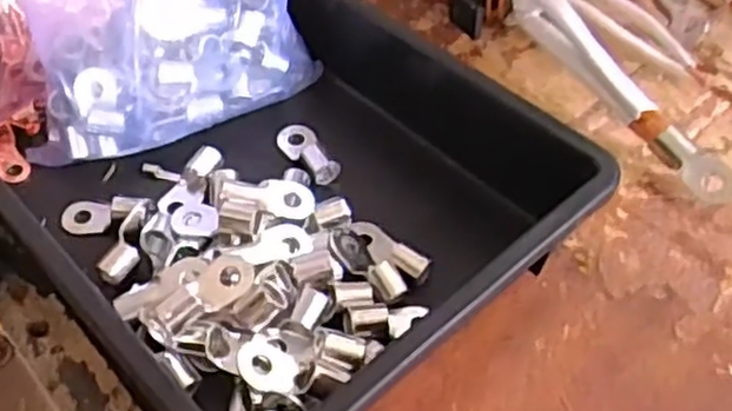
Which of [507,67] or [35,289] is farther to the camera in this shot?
[507,67]

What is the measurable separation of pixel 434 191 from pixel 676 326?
14.4cm

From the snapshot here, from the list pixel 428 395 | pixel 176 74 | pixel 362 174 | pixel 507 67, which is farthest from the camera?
pixel 507 67

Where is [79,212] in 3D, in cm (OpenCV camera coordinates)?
(-16.3, 0.4, 44.4)

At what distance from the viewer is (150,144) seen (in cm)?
46.2

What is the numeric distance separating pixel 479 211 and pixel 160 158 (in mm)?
186

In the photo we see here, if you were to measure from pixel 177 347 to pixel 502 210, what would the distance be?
19.6 cm

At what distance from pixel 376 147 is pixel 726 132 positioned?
0.22 m

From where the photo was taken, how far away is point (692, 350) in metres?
0.43

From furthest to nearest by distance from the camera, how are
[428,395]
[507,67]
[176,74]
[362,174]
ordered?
[507,67] > [362,174] > [176,74] > [428,395]

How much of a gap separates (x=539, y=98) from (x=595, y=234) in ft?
0.37

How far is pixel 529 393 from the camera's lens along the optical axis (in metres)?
0.41

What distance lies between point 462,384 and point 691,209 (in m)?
0.18

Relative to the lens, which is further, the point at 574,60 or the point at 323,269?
the point at 574,60

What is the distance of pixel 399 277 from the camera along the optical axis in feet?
1.36

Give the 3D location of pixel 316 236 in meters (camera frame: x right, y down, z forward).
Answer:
(-0.027, 0.016, 0.428)

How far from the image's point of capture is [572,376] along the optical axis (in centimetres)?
41.4

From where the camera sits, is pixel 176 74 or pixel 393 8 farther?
pixel 393 8

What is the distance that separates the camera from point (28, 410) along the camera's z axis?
11.22 inches

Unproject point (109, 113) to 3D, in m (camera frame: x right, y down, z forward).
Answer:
(-0.144, -0.052, 0.441)

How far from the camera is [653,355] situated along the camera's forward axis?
1.390 ft

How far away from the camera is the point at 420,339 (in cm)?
34.5

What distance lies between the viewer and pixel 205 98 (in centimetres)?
46.6
